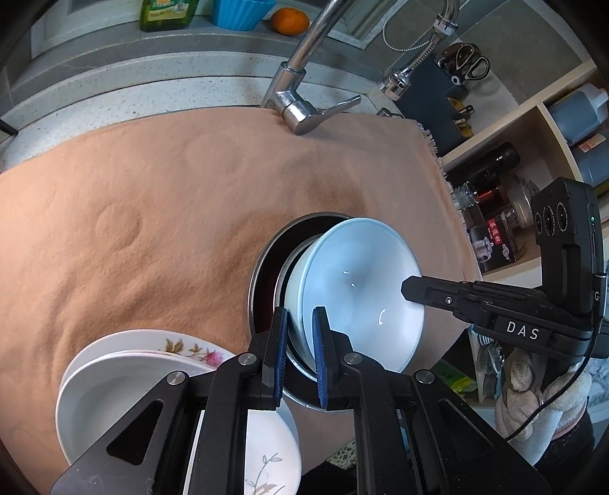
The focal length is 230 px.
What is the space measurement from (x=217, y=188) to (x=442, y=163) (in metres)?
0.467

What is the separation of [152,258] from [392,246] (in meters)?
0.189

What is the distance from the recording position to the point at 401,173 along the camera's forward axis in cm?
36.7

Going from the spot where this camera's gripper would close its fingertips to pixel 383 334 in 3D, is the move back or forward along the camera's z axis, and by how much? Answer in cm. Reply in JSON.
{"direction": "forward", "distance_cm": 3.2}

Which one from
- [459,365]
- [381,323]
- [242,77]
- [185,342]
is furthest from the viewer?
[459,365]

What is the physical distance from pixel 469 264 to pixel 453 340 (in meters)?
0.165

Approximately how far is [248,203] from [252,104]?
0.205 meters

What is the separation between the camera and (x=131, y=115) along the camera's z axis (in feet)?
0.716

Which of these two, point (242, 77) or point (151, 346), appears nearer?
point (151, 346)

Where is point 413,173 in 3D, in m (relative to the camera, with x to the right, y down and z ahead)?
(0.215, -0.150, 0.389)

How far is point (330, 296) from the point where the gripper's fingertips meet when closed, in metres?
0.035

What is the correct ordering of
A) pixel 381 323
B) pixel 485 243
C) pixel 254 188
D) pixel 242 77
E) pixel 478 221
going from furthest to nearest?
pixel 478 221
pixel 485 243
pixel 242 77
pixel 254 188
pixel 381 323

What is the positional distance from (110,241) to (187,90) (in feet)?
0.895

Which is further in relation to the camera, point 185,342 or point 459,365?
point 459,365

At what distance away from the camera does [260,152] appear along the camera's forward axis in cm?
24.6

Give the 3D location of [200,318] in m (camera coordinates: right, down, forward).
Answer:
(-0.081, 0.053, 0.171)

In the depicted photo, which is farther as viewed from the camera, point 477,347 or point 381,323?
point 477,347

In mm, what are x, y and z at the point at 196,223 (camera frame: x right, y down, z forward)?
(-91, -26, 191)

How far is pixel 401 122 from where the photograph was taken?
0.401 metres

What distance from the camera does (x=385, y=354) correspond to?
154 mm

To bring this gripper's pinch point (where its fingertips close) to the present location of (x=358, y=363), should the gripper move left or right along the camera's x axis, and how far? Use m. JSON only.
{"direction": "right", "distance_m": 0.021}

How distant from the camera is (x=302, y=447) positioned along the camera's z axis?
0.171 m

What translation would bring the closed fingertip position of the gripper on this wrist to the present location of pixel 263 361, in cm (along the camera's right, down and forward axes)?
(-1.3, 0.5, -5.2)

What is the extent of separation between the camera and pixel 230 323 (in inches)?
7.12

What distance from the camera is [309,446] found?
6.84 inches

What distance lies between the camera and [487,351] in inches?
31.09

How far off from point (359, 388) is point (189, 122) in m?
0.288
